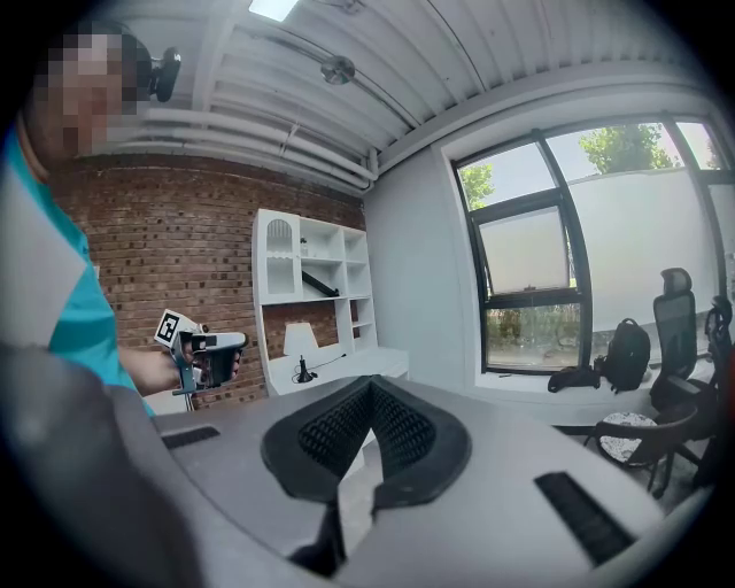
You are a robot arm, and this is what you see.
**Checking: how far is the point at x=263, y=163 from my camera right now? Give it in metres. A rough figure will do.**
1.3

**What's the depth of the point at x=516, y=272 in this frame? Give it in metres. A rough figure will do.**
1.4

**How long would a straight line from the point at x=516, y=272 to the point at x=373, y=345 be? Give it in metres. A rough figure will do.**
1.6

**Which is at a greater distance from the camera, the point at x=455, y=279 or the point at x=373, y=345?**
point at x=373, y=345

